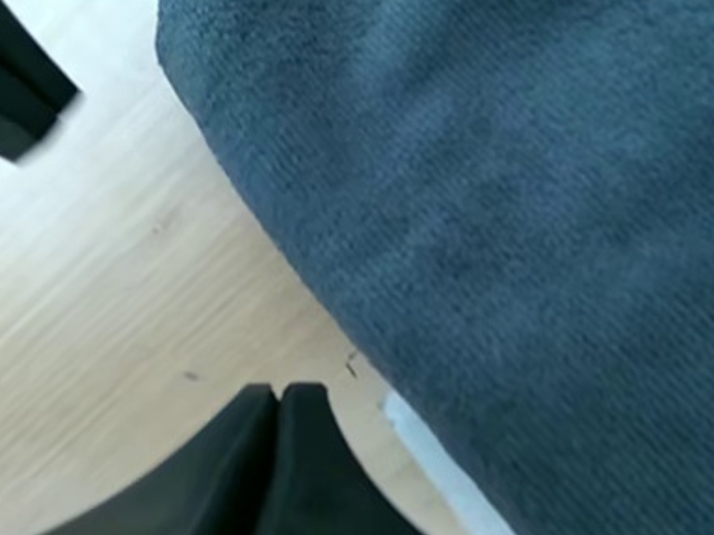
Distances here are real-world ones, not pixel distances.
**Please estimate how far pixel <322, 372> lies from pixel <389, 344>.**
3.9 cm

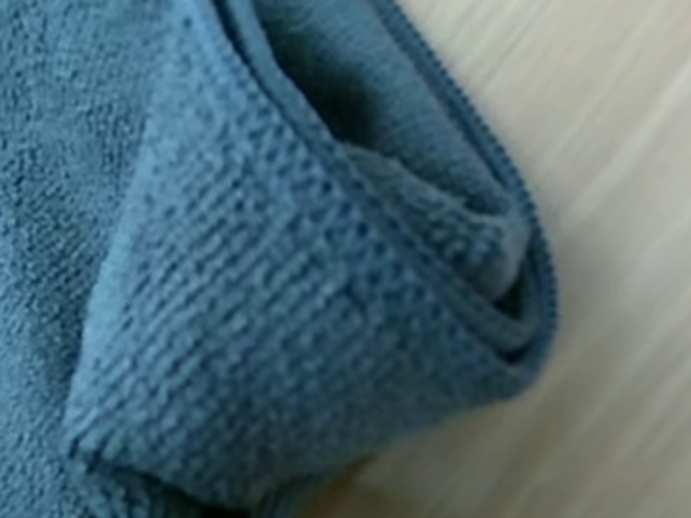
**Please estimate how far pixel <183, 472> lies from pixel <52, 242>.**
6.7 cm

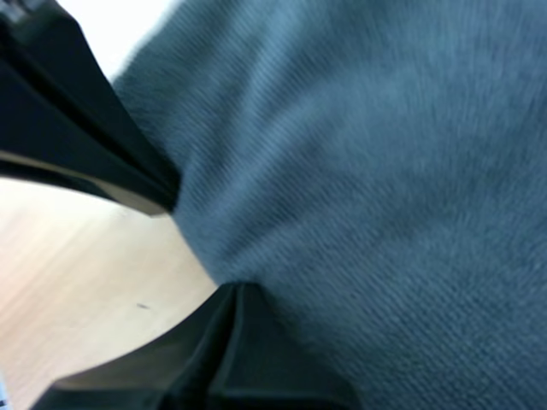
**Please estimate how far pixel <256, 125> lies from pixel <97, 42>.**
14.9 cm

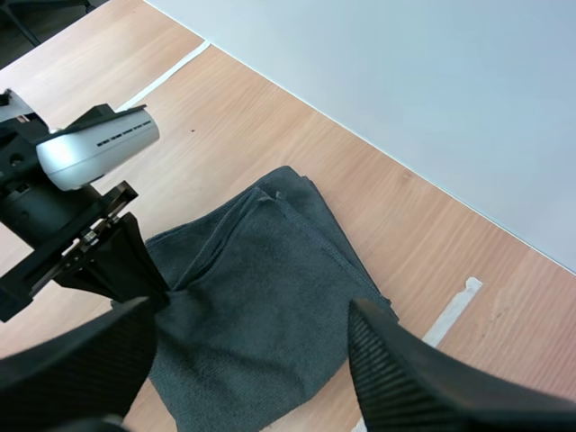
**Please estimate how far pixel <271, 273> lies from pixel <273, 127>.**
18.4 cm

